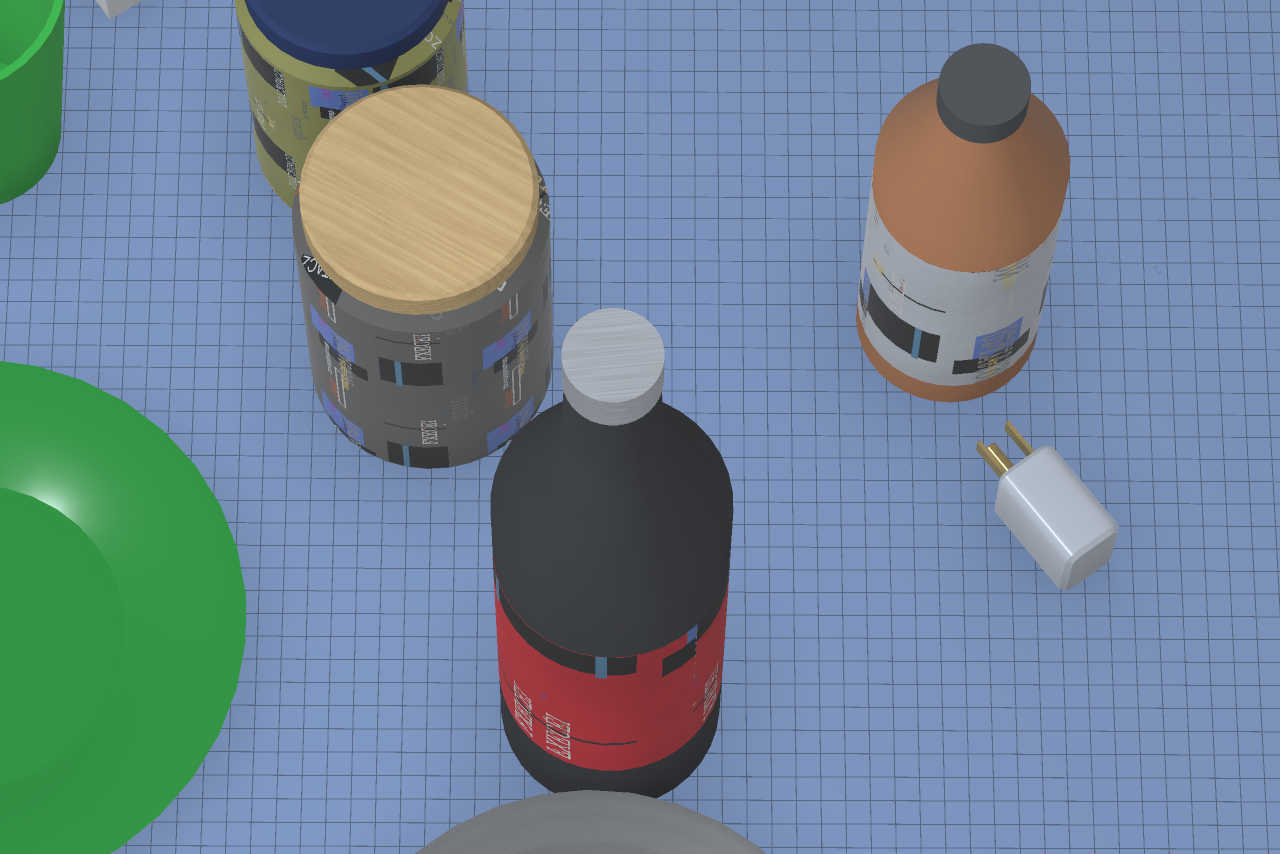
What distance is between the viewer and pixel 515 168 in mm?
1612

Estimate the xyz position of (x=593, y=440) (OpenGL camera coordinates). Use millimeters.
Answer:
(-14, -4, -1438)

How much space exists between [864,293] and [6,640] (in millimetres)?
323

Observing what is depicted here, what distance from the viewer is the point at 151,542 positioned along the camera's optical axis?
170.3 centimetres

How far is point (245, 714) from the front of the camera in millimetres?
1689

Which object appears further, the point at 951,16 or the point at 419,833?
the point at 951,16

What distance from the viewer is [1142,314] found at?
5.745ft

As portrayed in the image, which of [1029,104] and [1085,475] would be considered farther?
[1085,475]

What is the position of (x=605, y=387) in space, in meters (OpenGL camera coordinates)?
(-0.010, 0.011, -1.410)

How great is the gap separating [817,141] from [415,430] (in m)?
0.199

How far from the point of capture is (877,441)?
173.1 cm

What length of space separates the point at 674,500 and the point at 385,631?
9.63 inches

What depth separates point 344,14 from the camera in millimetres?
1637

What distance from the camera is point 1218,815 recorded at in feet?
5.504

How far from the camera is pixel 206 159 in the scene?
5.814ft

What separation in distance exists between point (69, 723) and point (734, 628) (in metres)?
0.233
